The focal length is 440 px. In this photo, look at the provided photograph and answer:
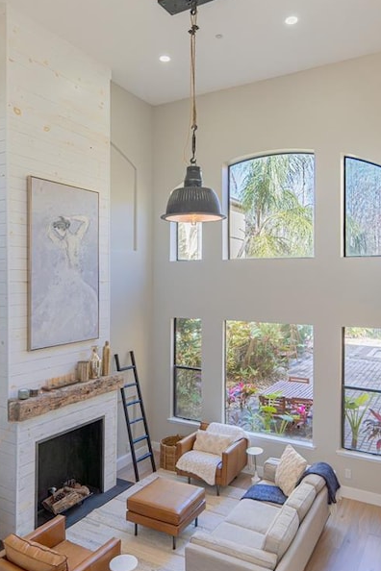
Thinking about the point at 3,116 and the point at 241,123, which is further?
the point at 241,123

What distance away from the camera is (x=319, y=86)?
18.9 ft

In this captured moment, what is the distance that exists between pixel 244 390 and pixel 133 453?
1.82m

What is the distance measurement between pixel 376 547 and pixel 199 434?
240 centimetres

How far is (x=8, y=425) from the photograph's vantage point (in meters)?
4.33

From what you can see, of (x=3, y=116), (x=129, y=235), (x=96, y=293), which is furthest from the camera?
(x=129, y=235)

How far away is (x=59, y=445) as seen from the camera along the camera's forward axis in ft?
17.2

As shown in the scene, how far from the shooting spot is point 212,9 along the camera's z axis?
4384 millimetres

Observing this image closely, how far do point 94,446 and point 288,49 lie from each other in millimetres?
5521

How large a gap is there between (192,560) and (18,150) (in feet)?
13.6

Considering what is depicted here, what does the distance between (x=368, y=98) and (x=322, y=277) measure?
2268mm

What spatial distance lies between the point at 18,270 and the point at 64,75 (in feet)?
7.76

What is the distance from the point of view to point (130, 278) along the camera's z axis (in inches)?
260

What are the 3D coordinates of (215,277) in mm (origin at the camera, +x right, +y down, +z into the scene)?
(375, -119, 6547)

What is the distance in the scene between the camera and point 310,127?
5.86 metres

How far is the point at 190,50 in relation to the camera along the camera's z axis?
5.16 m

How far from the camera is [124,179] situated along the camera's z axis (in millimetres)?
6479

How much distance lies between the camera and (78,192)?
5.19 metres

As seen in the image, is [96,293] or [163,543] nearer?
[163,543]

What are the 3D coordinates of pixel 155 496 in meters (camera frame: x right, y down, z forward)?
(-0.38, 2.27, 4.67)

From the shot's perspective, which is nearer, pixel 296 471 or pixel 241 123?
pixel 296 471

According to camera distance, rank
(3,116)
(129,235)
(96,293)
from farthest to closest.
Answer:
(129,235), (96,293), (3,116)

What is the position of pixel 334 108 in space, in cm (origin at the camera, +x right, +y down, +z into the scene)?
(184, -228, 568)
